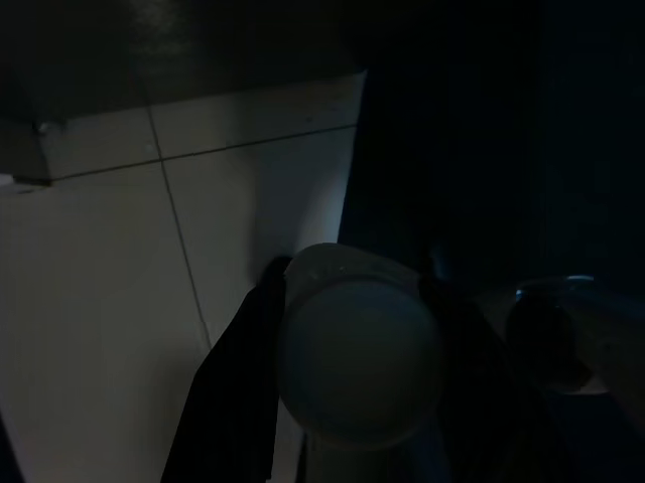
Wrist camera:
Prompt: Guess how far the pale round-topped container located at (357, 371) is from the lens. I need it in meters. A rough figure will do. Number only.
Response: 0.09

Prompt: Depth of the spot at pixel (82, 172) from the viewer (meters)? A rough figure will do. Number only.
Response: 0.55

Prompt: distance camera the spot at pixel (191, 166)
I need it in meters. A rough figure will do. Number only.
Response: 0.58

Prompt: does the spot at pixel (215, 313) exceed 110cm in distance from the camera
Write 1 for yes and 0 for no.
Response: 0

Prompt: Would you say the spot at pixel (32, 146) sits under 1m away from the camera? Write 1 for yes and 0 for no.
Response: 1

